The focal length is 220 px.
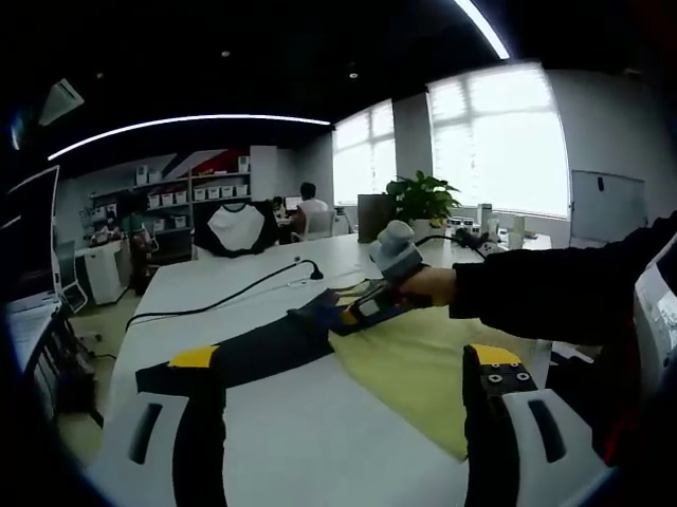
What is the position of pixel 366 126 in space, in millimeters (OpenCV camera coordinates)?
(358, -2198, 3484)

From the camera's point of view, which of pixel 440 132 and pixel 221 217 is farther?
pixel 440 132

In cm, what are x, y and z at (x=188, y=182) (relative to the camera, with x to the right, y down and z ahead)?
(-344.0, -148.9, 378.9)

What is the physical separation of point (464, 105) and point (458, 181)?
3.323 ft

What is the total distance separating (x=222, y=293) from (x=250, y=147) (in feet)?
17.510

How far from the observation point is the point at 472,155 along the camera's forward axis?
2144 mm

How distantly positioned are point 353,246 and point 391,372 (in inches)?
32.38

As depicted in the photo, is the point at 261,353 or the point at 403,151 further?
the point at 403,151

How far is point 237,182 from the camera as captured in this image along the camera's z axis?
4.541 meters

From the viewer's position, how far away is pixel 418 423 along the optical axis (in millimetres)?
169

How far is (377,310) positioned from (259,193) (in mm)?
5163

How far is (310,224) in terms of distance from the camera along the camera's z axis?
2.807m

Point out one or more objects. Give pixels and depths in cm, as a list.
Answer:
- yellow cloth (413, 364): 26.3 cm
- potted plant (421, 195): 101.8 cm

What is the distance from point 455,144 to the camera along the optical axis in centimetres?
228.7

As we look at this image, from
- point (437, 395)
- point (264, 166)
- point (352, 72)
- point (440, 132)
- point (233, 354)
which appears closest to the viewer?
point (437, 395)

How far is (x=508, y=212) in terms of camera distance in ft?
6.330

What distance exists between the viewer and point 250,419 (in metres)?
0.172

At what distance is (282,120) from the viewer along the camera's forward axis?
4084 millimetres
